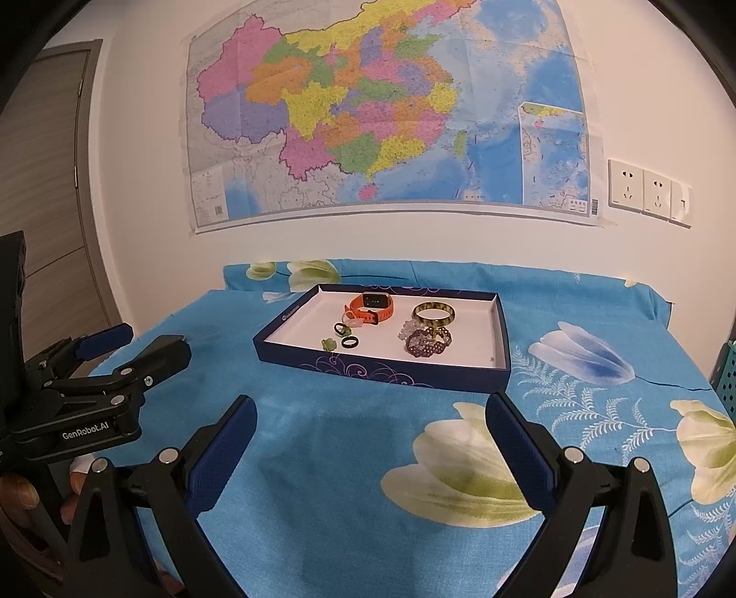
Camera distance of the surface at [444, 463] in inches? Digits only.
7.7

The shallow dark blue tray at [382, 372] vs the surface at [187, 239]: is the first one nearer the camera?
Yes

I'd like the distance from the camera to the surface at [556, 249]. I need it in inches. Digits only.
16.4

